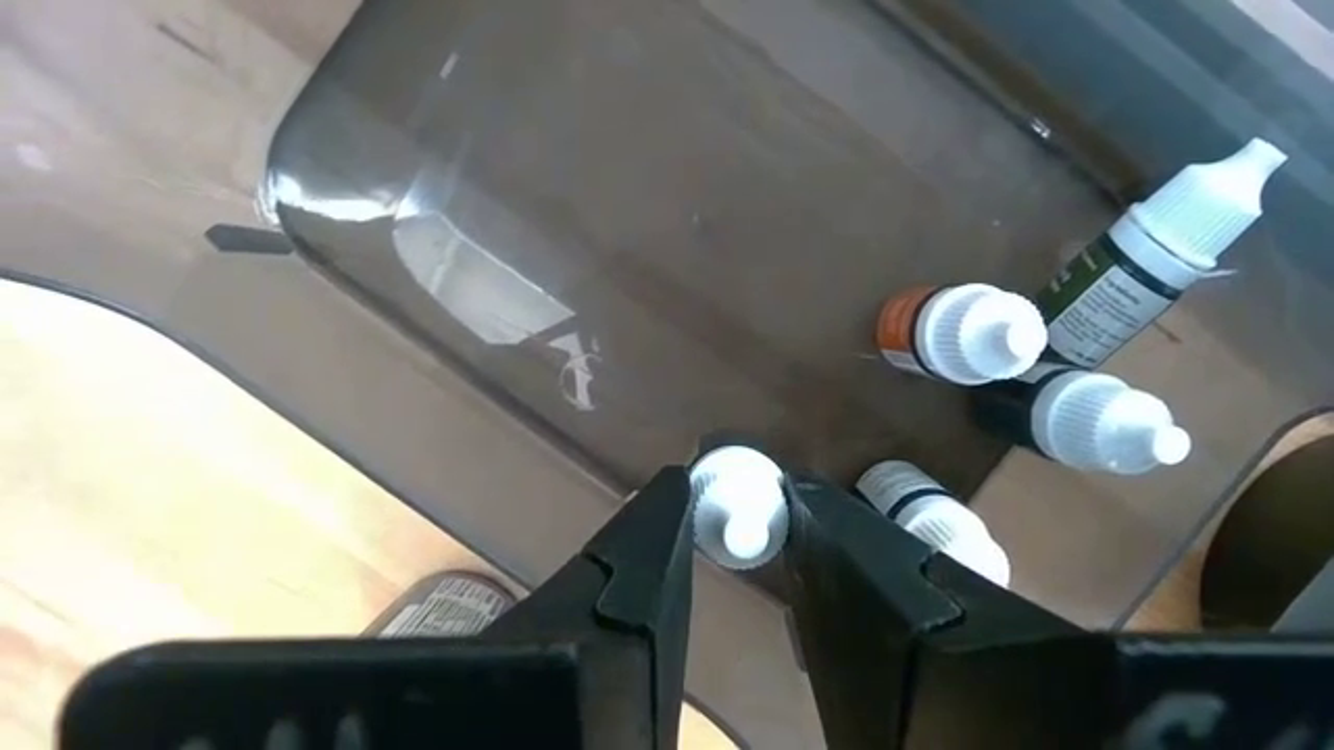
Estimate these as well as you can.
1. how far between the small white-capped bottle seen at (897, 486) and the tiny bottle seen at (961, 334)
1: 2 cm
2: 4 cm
2
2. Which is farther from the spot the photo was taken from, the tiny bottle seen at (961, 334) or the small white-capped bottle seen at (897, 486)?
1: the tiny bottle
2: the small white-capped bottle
2
